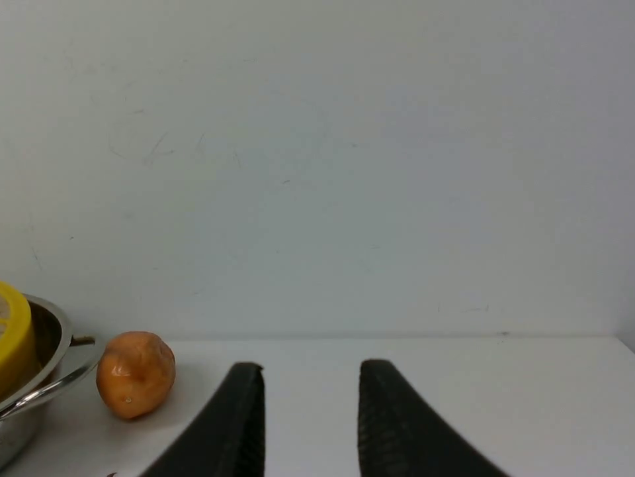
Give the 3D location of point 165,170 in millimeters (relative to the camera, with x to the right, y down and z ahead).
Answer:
(-140, -62, 547)

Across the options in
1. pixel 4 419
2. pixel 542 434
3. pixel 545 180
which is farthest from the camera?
pixel 545 180

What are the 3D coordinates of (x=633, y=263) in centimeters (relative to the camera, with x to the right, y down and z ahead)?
(29.2, 2.3, 57.2)

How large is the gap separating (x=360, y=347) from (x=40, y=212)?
332 mm

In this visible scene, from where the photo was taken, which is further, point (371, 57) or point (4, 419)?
point (371, 57)

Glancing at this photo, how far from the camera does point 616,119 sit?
522mm

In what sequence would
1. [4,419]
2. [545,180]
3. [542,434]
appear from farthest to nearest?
[545,180] > [542,434] > [4,419]

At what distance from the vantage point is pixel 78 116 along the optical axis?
52.9cm

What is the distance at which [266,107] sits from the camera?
1.715ft

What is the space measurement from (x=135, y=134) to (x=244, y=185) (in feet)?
0.350

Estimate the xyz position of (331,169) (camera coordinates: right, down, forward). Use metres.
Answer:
(0.012, -0.062, 0.543)

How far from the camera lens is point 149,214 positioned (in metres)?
0.562

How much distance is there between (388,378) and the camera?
0.105 metres

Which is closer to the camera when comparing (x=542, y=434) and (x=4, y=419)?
(x=4, y=419)

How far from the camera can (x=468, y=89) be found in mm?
513

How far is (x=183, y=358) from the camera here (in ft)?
1.849

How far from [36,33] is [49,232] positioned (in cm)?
18.2

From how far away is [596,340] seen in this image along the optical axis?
587mm

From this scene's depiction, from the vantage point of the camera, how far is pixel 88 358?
43.2 cm

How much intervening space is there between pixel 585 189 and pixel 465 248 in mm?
115

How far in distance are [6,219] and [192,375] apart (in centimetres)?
23.6

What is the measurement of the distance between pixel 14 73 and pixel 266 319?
0.319m

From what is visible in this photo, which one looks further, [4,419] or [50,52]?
[50,52]
